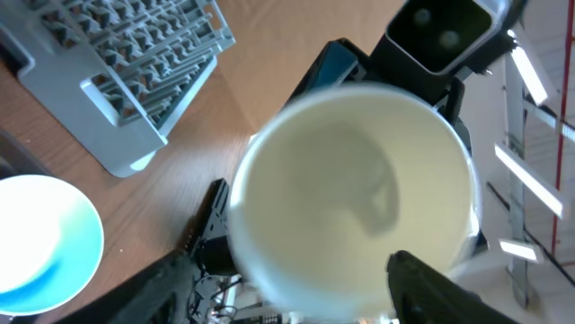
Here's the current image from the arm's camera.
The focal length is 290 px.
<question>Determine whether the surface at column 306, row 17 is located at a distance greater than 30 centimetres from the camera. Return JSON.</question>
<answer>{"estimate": true}</answer>
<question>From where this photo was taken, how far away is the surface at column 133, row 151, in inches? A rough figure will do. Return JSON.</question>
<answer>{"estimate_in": 15}</answer>
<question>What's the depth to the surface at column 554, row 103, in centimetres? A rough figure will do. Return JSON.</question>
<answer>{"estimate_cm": 284}</answer>
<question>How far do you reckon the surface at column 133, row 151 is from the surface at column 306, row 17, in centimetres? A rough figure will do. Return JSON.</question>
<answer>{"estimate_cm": 61}</answer>
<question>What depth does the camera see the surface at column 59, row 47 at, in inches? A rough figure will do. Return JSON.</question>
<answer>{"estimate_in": 12}</answer>
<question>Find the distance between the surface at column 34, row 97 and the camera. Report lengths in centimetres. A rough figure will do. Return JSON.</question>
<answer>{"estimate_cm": 34}</answer>
